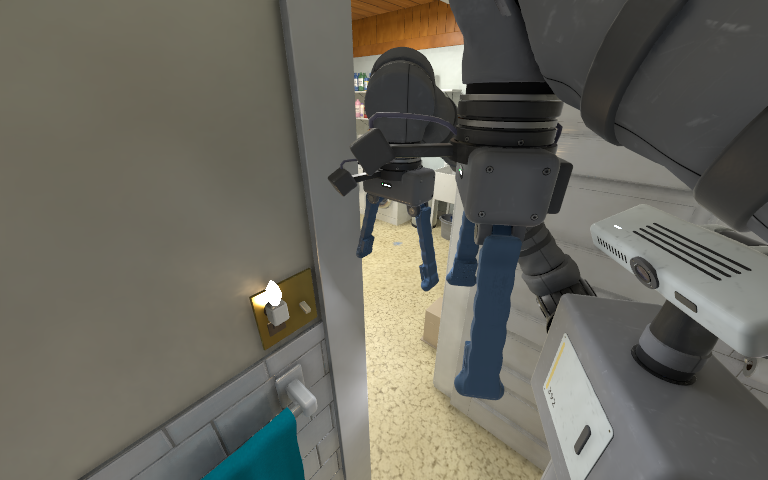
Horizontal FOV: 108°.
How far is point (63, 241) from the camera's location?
27.2 centimetres

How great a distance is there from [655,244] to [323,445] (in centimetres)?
82.2

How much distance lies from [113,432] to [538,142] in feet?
1.854

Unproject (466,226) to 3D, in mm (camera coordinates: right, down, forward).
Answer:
(82, -13, 277)

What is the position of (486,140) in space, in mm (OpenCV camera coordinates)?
(63, -61, 170)

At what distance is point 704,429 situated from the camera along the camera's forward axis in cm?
31.9

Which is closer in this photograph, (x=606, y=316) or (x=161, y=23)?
(x=161, y=23)

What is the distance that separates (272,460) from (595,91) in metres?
0.640

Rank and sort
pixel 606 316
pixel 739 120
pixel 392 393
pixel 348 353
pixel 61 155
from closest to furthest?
pixel 739 120, pixel 61 155, pixel 606 316, pixel 348 353, pixel 392 393

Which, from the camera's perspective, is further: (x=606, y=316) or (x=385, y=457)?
(x=385, y=457)

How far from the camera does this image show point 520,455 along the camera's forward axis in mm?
1435

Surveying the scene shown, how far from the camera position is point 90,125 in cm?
26.3

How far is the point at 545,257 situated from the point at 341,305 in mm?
450

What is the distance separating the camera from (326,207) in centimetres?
48.6

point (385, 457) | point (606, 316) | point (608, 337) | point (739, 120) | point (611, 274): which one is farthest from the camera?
point (385, 457)

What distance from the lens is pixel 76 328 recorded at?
29.9 cm

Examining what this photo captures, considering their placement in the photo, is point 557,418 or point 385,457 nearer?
point 557,418

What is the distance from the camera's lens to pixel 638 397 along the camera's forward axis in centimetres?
35.3

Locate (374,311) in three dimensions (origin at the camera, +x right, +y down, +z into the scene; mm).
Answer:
(-82, 615, 2400)

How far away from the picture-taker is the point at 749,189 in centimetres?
7.2

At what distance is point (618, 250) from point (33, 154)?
632 mm

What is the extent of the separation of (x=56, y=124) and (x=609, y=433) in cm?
69.6

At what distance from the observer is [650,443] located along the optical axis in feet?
1.014
